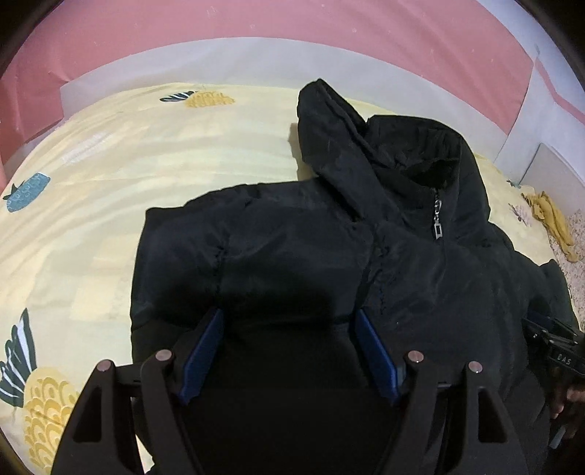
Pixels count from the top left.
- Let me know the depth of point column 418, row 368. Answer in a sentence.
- Relative to the camera, point column 418, row 368 sits at a depth of 6.2 centimetres.
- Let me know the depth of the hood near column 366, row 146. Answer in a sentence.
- Relative to the camera, the hood near column 366, row 146 sits at a depth of 21.9 centimetres.
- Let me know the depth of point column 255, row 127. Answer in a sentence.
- Relative to the camera, point column 255, row 127 sits at a depth of 34.9 centimetres.
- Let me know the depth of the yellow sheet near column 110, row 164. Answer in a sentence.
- Relative to the camera, the yellow sheet near column 110, row 164 sits at a depth of 23.0 centimetres.
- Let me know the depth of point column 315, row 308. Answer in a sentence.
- Relative to the camera, point column 315, row 308 sits at a depth of 11.9 centimetres.
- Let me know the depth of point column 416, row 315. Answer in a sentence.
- Relative to the camera, point column 416, row 315 sits at a depth of 14.0 centimetres.
